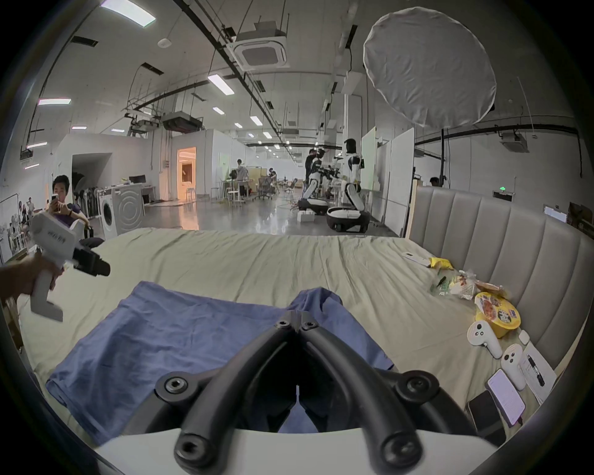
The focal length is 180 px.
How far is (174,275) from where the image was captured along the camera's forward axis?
485mm

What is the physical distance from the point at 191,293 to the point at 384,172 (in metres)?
3.783

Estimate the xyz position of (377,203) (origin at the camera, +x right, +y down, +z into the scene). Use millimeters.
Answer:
(1769, -769, 3572)

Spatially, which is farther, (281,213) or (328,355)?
(281,213)

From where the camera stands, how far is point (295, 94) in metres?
5.419

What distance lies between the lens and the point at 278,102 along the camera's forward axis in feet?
19.137

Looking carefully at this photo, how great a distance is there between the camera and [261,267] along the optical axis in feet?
1.967

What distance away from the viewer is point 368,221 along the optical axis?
2.719 m

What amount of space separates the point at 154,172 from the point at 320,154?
21.054 ft

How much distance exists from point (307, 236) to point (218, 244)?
1.533ft

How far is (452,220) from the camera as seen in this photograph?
0.589 metres

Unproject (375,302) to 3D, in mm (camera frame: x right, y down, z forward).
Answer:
(213, 176, 429)

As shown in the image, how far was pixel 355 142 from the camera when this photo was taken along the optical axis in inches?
99.04

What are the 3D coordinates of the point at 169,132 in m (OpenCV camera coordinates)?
(-5.348, -4.403, 5.196)

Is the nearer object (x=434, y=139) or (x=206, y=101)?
(x=206, y=101)

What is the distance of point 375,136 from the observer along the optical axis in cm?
306.0

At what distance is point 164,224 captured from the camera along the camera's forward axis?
121.39 inches

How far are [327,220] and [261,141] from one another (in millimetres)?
5693

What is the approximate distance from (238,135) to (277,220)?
5.624 meters

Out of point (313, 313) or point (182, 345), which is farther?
point (313, 313)

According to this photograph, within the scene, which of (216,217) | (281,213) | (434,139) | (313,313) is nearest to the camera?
(313,313)

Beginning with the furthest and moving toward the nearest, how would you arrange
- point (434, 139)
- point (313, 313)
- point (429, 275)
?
point (434, 139) → point (429, 275) → point (313, 313)

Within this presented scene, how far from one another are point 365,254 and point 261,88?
747.6cm
